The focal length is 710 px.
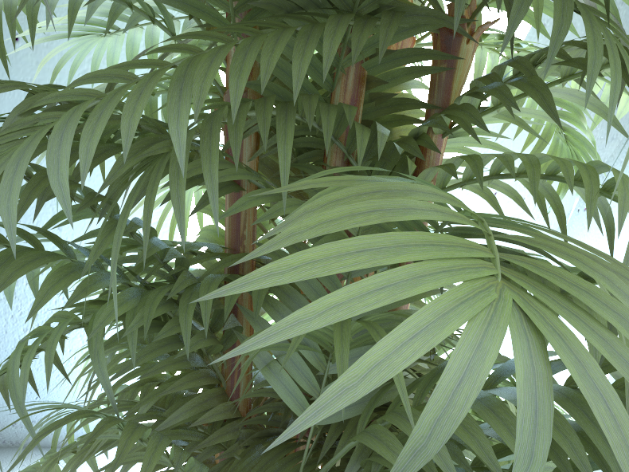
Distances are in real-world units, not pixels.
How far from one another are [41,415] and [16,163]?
2105mm

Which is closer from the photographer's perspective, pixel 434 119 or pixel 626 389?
pixel 626 389

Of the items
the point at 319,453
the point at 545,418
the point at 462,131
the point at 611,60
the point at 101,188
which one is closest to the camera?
the point at 545,418

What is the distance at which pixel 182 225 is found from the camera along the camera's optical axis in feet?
1.39

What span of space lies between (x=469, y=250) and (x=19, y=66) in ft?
4.57

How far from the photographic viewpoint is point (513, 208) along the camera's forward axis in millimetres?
2015

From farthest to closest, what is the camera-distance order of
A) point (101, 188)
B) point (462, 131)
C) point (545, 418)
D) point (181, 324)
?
point (462, 131) > point (181, 324) > point (101, 188) > point (545, 418)

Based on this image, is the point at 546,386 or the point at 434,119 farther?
the point at 434,119

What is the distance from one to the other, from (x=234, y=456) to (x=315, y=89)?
32 cm

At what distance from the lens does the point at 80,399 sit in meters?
2.25

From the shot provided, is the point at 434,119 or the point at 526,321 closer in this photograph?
the point at 526,321

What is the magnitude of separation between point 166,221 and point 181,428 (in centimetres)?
123

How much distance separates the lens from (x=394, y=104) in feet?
2.01

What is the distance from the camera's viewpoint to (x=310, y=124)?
0.46 m

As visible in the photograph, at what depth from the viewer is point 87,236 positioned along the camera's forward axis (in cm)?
61

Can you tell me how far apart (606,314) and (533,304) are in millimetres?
22

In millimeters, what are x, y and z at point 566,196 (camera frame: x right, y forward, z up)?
(717, 2024, 112)

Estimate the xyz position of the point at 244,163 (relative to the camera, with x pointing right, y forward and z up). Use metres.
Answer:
(-0.06, 0.62, 0.06)

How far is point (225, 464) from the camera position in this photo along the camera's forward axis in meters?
0.59

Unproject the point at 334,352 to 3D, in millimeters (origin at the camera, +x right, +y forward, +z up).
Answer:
(14, 506, -83)

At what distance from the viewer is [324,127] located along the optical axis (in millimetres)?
482

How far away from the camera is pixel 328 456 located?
573mm

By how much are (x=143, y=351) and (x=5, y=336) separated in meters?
1.59
